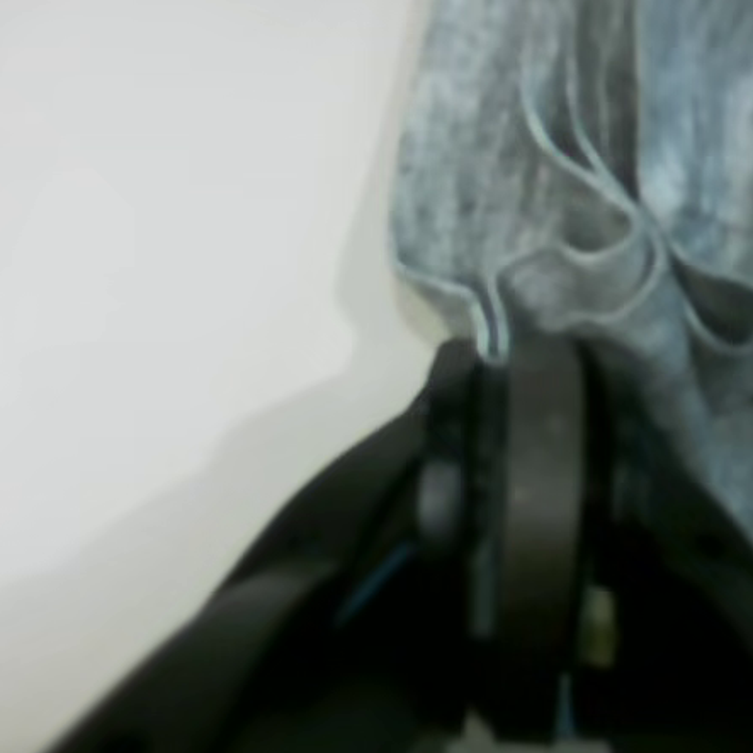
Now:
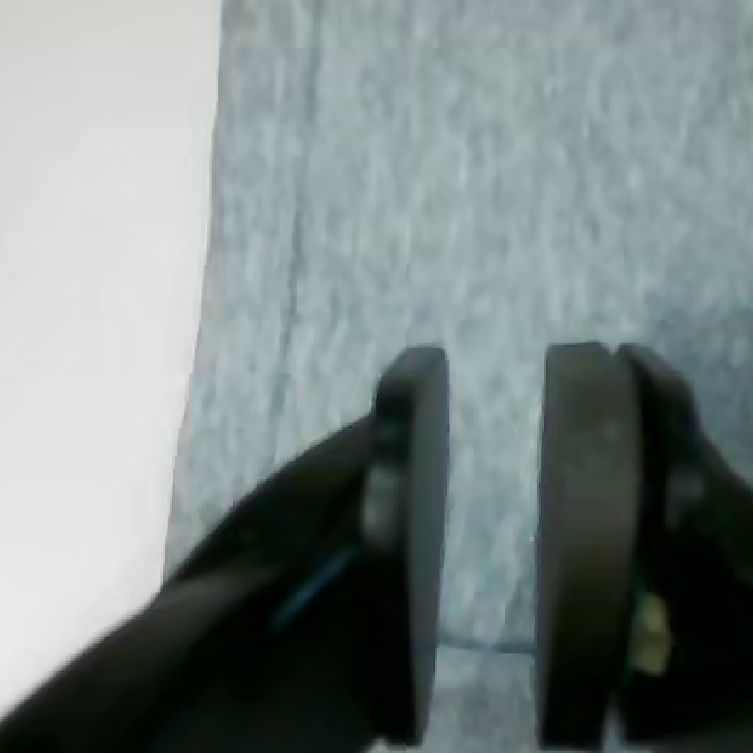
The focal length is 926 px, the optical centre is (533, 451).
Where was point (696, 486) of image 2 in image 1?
on the gripper
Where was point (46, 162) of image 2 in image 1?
out of view
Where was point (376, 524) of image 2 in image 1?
on the gripper
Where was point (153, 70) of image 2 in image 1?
out of view
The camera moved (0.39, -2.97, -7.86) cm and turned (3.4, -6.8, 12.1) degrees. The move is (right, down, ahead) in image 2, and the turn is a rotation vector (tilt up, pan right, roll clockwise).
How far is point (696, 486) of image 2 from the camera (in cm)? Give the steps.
Same point in image 1: it moves with the camera, so can't triangulate
Depth by eye: about 9.1 cm
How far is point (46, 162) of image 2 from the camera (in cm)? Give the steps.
Same point in image 1: out of view, so can't triangulate
Depth by eye: about 19.0 cm
